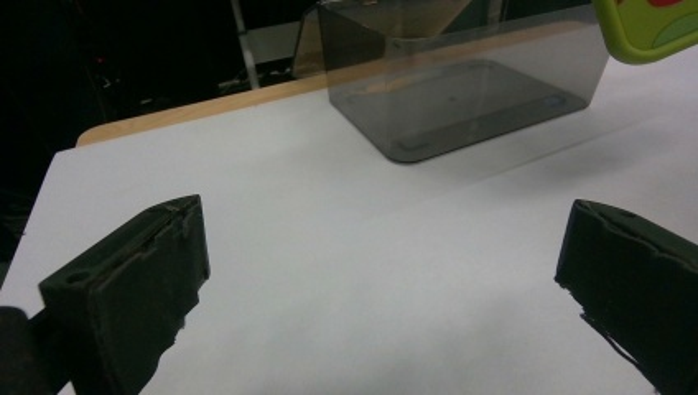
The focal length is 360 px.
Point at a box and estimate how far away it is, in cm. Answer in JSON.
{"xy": [437, 86], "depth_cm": 25.7}
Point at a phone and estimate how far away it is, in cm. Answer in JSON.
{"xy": [647, 27], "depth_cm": 15.8}
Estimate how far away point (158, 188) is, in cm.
29.2
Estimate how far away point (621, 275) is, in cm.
6.7
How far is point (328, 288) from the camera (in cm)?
20.5
